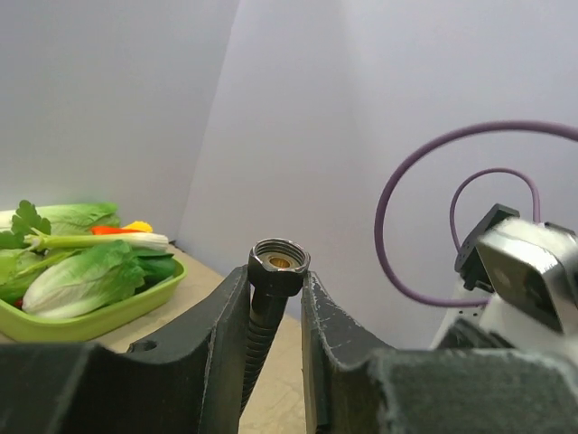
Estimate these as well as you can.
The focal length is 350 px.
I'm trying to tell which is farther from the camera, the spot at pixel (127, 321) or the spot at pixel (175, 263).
The spot at pixel (175, 263)
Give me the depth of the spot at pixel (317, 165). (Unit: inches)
35.6 inches
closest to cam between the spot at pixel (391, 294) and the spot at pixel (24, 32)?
The spot at pixel (24, 32)
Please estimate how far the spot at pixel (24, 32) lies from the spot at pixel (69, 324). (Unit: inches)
18.9 inches
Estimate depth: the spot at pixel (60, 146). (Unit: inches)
27.3 inches
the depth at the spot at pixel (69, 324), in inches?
20.9 inches
